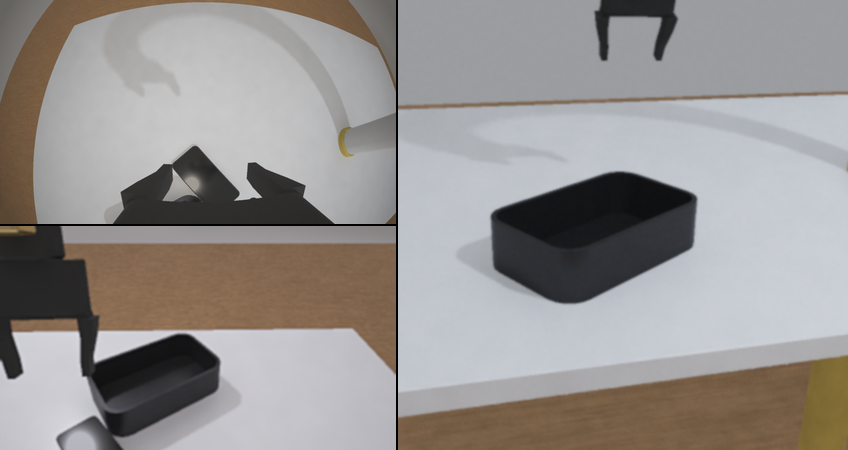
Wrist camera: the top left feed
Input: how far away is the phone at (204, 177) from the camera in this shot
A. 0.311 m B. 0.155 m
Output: A
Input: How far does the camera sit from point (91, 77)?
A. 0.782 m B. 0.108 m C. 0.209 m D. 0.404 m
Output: D
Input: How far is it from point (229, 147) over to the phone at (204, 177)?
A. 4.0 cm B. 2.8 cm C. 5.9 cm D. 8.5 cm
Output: D
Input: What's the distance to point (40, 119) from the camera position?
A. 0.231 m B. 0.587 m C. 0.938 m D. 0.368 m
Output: D
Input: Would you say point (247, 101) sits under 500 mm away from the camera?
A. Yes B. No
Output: A
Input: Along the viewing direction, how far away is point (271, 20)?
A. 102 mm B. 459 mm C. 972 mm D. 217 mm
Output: B
